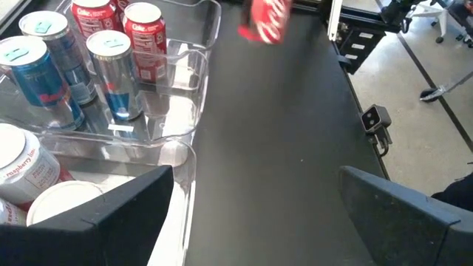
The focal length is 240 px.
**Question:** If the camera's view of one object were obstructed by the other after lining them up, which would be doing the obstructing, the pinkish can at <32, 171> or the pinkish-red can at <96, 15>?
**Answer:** the pinkish can

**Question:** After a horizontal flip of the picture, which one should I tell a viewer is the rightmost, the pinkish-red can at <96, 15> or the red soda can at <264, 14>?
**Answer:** the pinkish-red can

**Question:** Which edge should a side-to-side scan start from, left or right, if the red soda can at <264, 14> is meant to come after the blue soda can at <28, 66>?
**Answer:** left

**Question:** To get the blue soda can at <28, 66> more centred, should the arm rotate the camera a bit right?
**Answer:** no

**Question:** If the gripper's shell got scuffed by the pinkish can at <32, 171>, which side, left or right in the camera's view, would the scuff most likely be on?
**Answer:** left

